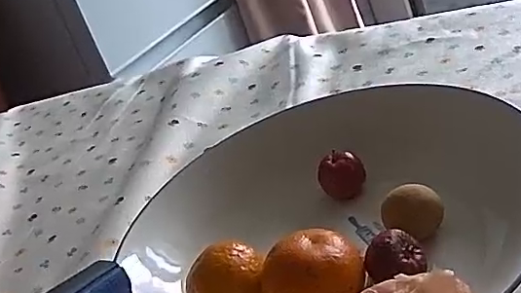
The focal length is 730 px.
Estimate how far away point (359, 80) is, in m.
0.51
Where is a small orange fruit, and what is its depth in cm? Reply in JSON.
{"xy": [316, 271], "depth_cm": 28.3}
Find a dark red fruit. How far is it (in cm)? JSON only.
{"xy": [396, 253], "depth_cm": 29.4}
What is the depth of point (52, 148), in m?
0.57
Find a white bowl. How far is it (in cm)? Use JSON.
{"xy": [466, 143], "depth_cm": 35.5}
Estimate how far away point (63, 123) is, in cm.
61.0
